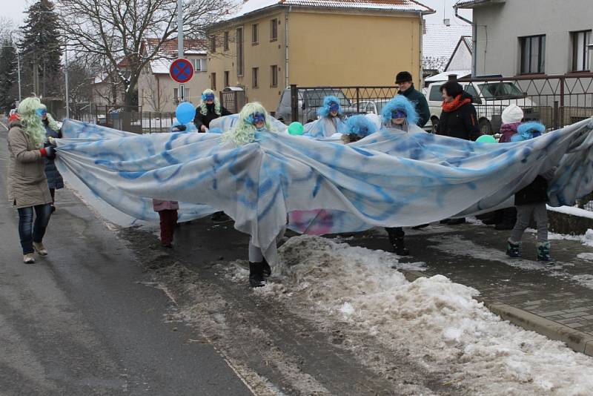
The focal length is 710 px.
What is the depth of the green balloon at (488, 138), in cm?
824.2
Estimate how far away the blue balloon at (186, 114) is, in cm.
1019.5
